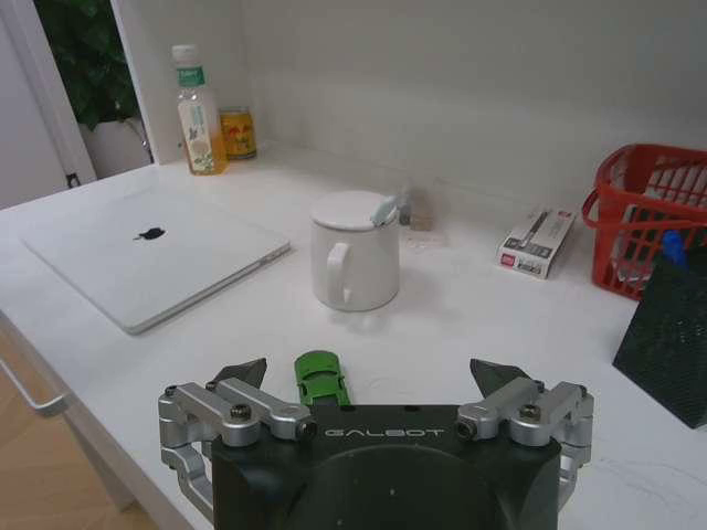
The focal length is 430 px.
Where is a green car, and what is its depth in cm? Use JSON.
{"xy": [322, 379], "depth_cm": 33.0}
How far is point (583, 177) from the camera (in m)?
0.57
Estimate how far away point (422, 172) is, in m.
0.72
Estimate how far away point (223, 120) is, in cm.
76.0
